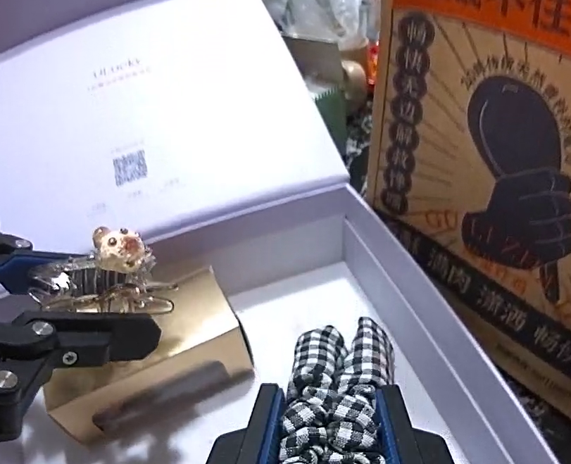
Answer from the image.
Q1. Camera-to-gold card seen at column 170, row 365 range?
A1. About 17.9 cm.

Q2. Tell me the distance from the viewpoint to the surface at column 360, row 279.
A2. The depth is 23.9 cm.

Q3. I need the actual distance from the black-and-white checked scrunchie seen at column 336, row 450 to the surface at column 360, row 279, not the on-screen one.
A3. Roughly 15.0 cm.

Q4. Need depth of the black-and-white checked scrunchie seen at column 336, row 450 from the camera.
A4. 9.4 cm, roughly.

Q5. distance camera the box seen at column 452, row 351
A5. About 15.9 cm.

